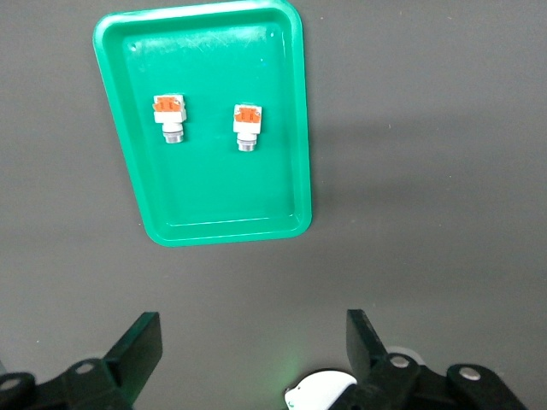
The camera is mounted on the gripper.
Where along the depth axis is the point at (358, 354), counting from the camera? No need to be exact. Tell me briefly.
13 cm from the camera.

which is deeper the point at (261, 396) or the point at (442, 232)
Answer in a sentence.
I think the point at (261, 396).

The point at (326, 114) is how far from the camera? No need to be exact. Tell me briefly.
Roughly 48 cm.

How much distance separates the camera from the point at (514, 248)? No need to be exact. Answer in a sentence.
It's 58 cm away.

Can you tell how far the point at (38, 213) is from the camera? No need to be exact. Answer in a sentence.
The point at (38, 213) sits about 54 cm away.

Find the distance between the point at (149, 278) and the point at (442, 232). No need to be exact. Tell me briefly.
Straight line: 52 cm.

